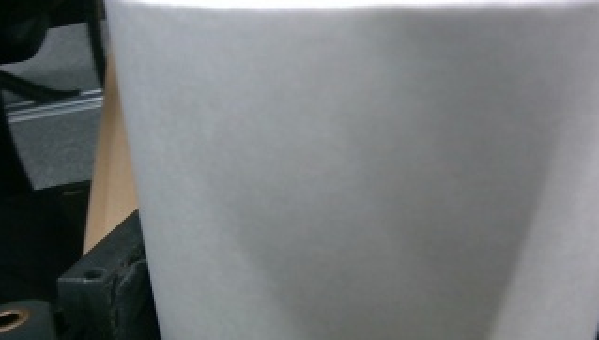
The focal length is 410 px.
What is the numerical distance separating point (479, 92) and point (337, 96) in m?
0.014

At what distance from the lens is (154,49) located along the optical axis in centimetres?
4.7

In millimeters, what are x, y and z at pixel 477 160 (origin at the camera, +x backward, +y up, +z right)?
(-42, 1, 19)

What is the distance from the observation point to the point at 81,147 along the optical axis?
46.44 inches

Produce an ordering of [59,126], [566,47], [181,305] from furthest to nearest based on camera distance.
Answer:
[59,126] → [181,305] → [566,47]

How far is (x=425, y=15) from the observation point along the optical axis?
38 millimetres

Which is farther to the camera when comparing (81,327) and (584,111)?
(81,327)

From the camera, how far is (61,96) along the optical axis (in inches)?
51.96

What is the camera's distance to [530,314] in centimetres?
4.9

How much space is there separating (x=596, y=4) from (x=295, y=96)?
30mm

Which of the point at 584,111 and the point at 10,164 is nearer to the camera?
the point at 584,111

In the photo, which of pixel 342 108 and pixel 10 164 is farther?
pixel 10 164

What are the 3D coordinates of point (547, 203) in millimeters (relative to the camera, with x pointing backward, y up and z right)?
(-45, -4, 28)

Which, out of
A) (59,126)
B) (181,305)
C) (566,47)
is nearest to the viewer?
(566,47)

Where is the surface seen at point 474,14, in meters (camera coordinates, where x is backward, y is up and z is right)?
(-0.037, 0.014, 0.016)

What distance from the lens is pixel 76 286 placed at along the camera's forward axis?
65 millimetres

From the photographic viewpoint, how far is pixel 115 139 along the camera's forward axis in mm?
270

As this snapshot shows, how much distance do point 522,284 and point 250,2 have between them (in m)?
0.044

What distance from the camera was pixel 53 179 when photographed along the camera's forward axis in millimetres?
1103

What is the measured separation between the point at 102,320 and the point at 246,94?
4.7 cm

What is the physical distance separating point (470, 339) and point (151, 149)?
4.7 centimetres

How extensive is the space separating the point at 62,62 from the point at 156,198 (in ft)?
5.281

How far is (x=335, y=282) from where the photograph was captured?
4.7 cm
